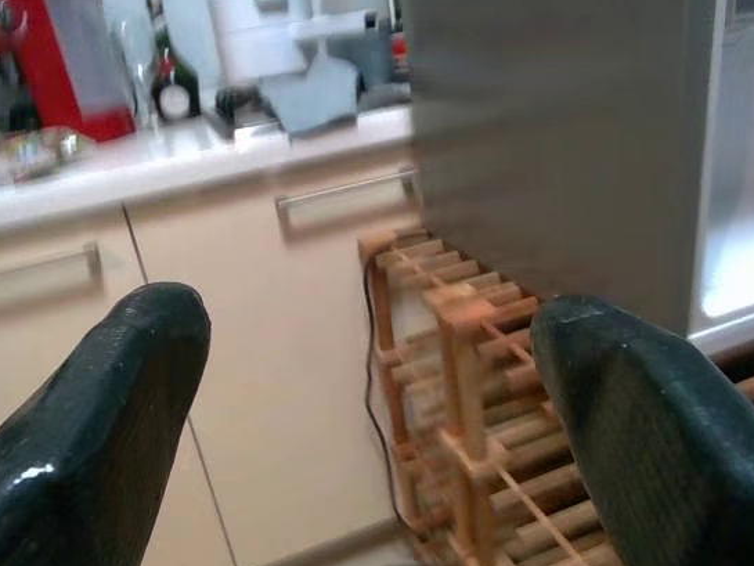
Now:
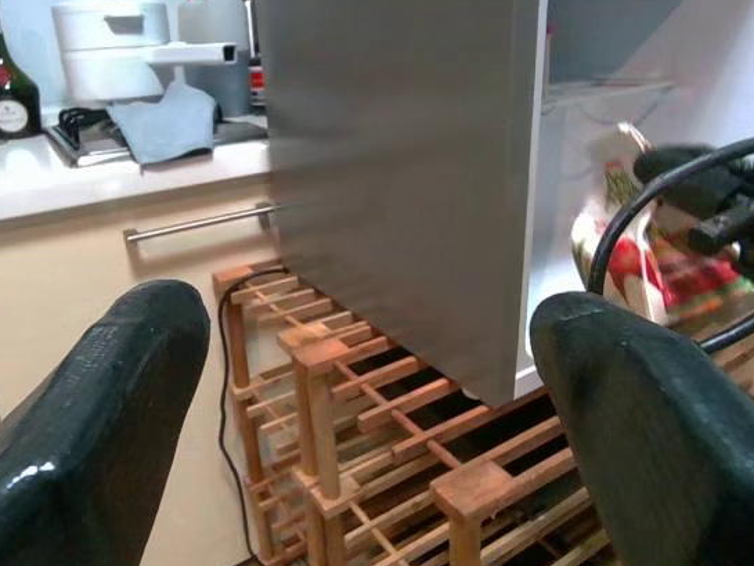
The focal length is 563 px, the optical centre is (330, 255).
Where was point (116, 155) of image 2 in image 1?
[267, 126]
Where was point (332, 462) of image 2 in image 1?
[478, 424]
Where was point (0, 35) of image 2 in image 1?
[165, 27]
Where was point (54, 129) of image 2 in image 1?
[212, 109]
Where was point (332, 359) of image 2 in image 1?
[479, 317]
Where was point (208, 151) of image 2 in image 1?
[352, 118]
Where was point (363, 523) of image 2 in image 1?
[510, 487]
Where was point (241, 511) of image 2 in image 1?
[386, 472]
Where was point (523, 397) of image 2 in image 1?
hidden
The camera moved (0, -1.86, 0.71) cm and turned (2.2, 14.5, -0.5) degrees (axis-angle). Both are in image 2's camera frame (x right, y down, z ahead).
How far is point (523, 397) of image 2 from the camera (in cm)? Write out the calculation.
Same point in image 1: hidden, so can't triangulate
Depth ~ 47.9 cm
